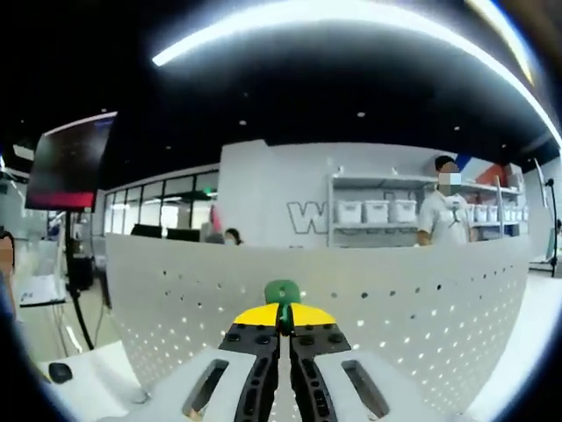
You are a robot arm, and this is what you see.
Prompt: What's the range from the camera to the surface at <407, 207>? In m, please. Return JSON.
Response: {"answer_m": 1.74}

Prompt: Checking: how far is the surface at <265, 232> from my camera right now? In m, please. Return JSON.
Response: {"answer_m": 2.73}

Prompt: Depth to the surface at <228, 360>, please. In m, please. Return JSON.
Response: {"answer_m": 0.05}

